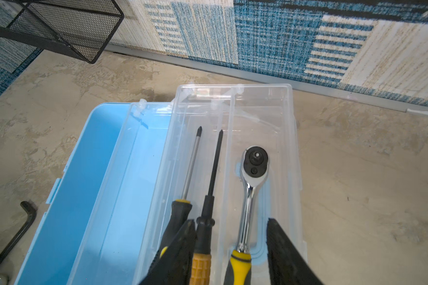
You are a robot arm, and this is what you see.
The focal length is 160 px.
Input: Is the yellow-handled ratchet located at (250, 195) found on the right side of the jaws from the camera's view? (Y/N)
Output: Y
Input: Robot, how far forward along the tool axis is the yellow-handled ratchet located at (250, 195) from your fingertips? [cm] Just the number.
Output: 4.6
